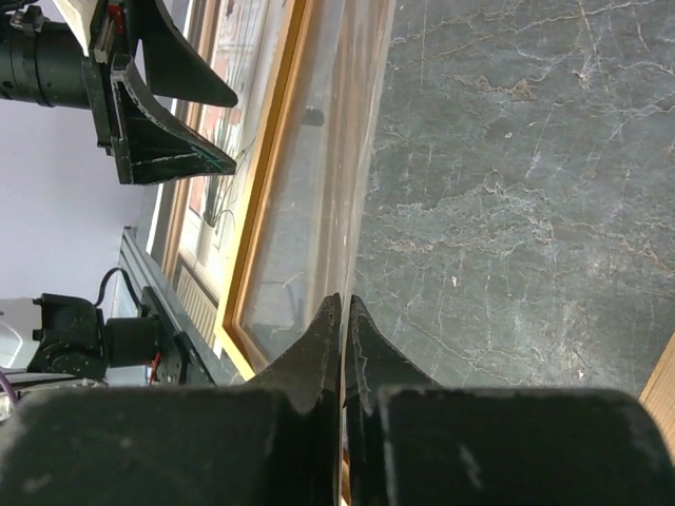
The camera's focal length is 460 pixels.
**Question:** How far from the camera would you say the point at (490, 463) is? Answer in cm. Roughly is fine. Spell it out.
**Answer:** three centimetres

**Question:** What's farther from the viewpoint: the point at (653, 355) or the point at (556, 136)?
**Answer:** the point at (556, 136)

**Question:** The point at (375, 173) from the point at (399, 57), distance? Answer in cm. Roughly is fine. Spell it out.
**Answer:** seven centimetres

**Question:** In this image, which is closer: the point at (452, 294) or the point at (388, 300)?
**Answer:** the point at (452, 294)

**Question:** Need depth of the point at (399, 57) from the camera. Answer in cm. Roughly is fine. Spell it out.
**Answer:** twenty-seven centimetres

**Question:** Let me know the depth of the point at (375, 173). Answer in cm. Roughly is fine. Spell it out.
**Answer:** twenty-eight centimetres

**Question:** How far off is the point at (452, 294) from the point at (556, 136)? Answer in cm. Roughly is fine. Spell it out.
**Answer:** nine centimetres

